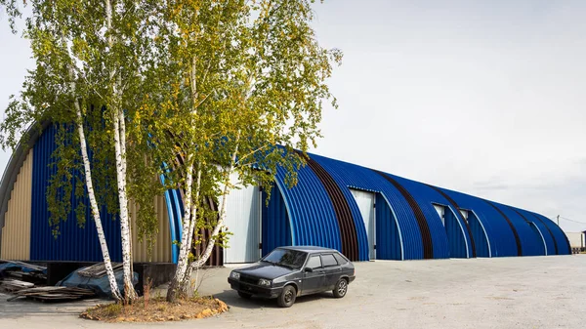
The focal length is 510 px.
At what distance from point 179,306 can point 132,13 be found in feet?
23.9

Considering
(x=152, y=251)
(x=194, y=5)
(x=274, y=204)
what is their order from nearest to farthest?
(x=194, y=5), (x=152, y=251), (x=274, y=204)

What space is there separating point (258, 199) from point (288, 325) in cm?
1089

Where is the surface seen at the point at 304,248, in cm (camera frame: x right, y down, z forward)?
(33, 244, 1468)

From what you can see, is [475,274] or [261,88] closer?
[261,88]

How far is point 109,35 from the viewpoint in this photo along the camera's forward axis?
12281 millimetres

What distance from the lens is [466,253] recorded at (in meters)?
34.7

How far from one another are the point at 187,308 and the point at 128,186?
323 centimetres

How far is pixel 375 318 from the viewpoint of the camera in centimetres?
1152

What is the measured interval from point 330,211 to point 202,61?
1123 centimetres

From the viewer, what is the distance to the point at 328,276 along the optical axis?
14.2 metres

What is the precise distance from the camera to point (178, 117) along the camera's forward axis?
11883 mm

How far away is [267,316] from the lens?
11836mm

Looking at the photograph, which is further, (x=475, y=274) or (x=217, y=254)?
(x=475, y=274)

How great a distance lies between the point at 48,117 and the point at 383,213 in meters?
19.0

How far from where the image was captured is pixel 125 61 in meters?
12.2

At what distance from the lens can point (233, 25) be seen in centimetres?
1331

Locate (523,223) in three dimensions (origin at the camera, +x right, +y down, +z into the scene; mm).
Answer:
(22981, 5855, 50594)

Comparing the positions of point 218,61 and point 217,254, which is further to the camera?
point 217,254

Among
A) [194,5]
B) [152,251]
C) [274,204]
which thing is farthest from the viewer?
[274,204]

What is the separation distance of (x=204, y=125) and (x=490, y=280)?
13579 millimetres

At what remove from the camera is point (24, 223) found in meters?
22.3

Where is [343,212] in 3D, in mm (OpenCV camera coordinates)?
(2280, 2169, 22953)
